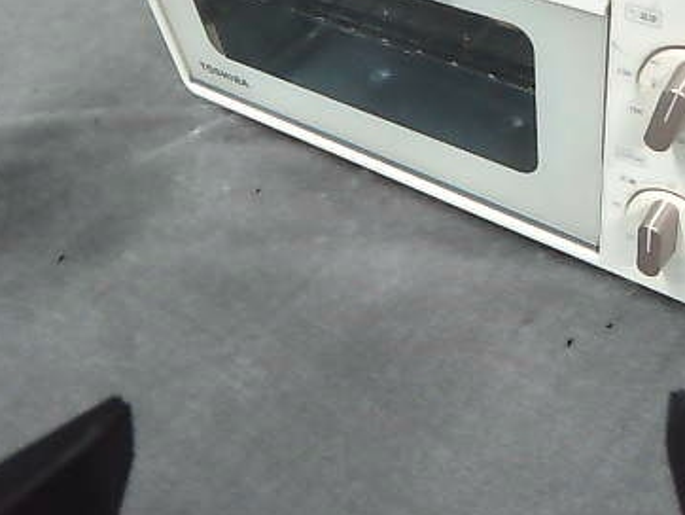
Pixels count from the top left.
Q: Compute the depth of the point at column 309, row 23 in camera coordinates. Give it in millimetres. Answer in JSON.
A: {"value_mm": 573}
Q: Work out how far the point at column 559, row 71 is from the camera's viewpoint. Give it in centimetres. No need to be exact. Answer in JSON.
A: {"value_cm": 34}
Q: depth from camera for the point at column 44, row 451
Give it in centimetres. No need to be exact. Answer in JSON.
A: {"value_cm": 11}
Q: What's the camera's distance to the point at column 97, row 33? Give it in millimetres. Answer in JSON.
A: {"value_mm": 677}
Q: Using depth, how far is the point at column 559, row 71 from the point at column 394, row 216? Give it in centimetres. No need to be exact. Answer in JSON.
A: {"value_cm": 17}
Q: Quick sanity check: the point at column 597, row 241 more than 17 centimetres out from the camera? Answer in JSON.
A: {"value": true}
